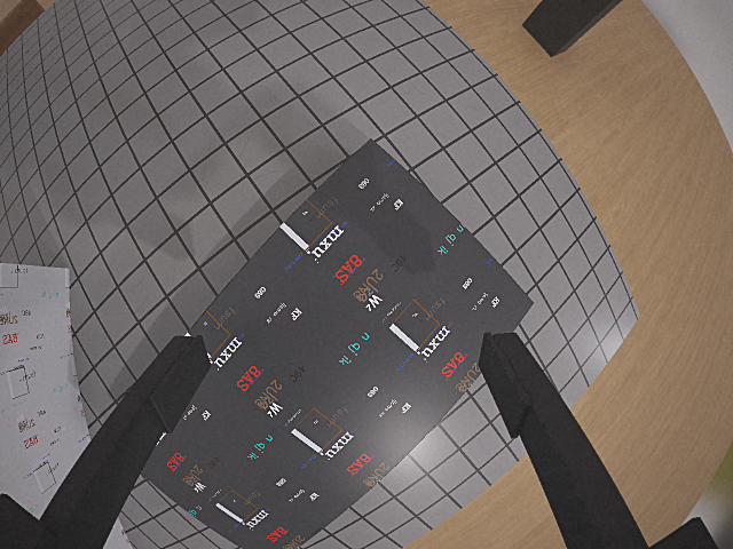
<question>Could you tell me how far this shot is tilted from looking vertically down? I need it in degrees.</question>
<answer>8</answer>
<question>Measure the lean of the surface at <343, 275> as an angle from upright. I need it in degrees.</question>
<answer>90</answer>
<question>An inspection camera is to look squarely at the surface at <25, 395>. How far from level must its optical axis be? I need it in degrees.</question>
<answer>0</answer>
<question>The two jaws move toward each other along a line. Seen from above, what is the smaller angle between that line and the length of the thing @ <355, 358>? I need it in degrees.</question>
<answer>46</answer>
